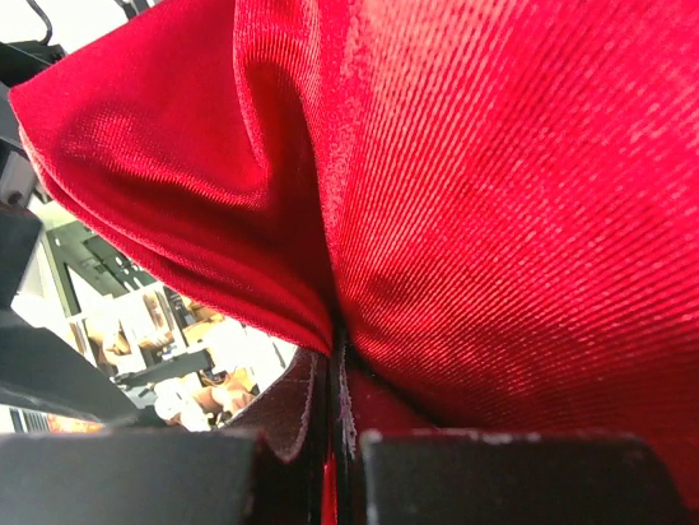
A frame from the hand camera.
How far is the spot at 550,237 from where the picture was taken in centimetres? A rough figure will do.
=> About 7 cm from the camera.
How far is the spot at 243,238 from where the picture was taken in centimetres? A rough figure will do.
=> About 12 cm from the camera.
How far is the spot at 495,349 from where the picture was taken in centimetres? A rough figure will do.
=> About 8 cm from the camera.
How far is the spot at 467,182 from where the picture was taken in centimetres? A rough figure will do.
=> About 7 cm from the camera.
How far is the spot at 78,139 from where the picture was taken in centimetres? A rough figure will do.
=> About 10 cm from the camera.
How far is the spot at 591,385 from where the picture was taken in centimetres? A rough figure will do.
=> About 7 cm from the camera.
Give the 3D distance separating the spot at 78,139 and the spot at 495,349. Report lengths in centimetres. A rough figure will do.
=> Around 9 cm.
Straight-line distance, the spot at 591,385 to the spot at 243,238 in centimetres? A rough figure will do.
=> 8 cm or so.
